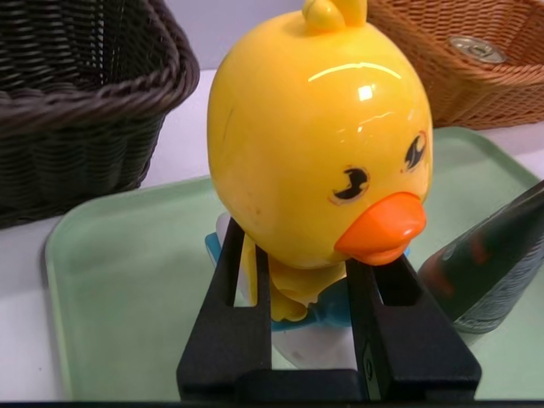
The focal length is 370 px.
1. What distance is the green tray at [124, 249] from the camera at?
about 8.6 inches
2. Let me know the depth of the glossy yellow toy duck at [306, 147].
about 3.3 inches
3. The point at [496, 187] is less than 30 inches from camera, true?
yes
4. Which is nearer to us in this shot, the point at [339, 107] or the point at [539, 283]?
the point at [339, 107]
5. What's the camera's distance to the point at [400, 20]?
about 12.7 inches
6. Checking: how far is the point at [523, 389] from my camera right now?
about 7.8 inches
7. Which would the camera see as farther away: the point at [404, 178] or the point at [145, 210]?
the point at [145, 210]
